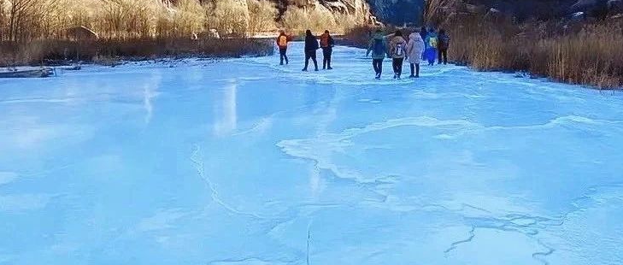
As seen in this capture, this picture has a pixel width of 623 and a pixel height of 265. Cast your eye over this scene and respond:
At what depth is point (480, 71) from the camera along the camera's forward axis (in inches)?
572

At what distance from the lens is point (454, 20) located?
97.9 ft

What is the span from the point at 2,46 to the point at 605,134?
1755 centimetres

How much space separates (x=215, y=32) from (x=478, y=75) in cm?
2858

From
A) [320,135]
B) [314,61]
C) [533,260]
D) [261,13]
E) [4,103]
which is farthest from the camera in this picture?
[261,13]

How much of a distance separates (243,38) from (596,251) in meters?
29.8

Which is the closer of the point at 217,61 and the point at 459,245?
the point at 459,245

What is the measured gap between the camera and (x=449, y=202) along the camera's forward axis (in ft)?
12.1

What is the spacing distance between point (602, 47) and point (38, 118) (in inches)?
380

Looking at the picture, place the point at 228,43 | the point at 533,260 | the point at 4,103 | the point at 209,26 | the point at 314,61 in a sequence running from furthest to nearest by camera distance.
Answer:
the point at 209,26, the point at 228,43, the point at 314,61, the point at 4,103, the point at 533,260

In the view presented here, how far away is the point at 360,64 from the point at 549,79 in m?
7.29

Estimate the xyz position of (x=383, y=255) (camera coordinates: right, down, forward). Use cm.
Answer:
(32, 55, 284)

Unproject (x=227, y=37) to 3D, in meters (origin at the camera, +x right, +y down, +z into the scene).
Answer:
(-4.85, -5.56, 38.02)

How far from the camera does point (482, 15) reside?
28.2 meters

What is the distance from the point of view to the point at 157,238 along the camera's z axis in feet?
10.2

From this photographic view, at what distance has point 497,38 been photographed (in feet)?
58.5

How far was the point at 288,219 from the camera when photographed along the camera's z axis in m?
3.39

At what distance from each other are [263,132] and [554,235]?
3.64 m

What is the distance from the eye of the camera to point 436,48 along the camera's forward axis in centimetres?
1722

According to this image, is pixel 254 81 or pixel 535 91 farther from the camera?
pixel 254 81

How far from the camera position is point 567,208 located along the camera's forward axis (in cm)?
352

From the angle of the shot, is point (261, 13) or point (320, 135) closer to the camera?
point (320, 135)

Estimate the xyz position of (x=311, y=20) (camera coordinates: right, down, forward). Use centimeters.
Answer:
(5, -1260, 7223)
